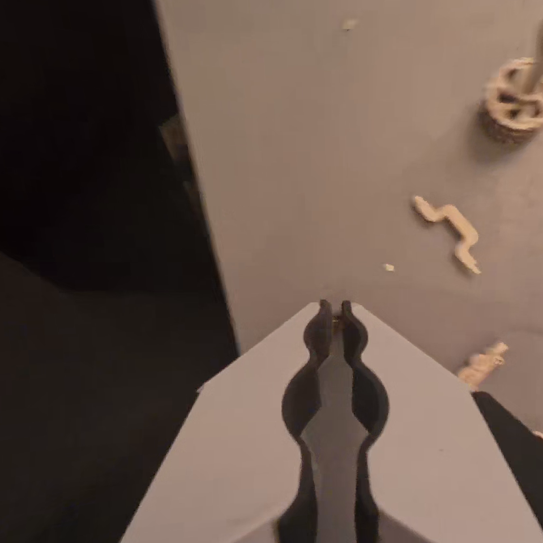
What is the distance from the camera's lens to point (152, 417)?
0.17 metres

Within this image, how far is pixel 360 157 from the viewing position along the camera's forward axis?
163 millimetres

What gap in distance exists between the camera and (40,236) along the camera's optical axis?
218mm

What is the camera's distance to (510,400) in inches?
5.45

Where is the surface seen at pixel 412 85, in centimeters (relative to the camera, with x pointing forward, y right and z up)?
(16.3, 5.0, 6.1)

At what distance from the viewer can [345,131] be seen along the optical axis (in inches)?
6.50

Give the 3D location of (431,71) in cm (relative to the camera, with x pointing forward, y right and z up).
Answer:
(16.2, 5.6, 6.6)

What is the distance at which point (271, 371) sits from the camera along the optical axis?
0.10 meters

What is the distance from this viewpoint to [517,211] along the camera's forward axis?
149 millimetres

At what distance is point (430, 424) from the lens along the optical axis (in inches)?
3.13

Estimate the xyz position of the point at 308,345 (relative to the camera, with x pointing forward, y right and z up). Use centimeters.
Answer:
(11.0, 1.0, -1.9)

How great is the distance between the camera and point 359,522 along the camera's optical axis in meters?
0.07
